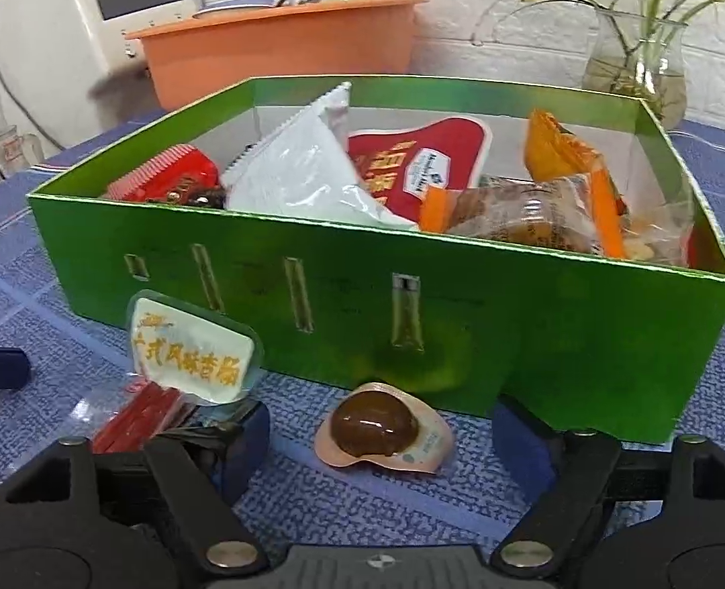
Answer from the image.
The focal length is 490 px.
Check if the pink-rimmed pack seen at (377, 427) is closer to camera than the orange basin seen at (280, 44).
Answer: Yes.
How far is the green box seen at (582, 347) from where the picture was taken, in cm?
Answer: 13.2 cm.
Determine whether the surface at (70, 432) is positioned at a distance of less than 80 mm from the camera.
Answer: No.
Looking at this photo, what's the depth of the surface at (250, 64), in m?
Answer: 0.440 m.
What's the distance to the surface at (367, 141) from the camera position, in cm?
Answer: 24.8 cm.
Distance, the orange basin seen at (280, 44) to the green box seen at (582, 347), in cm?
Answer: 39.7 cm.
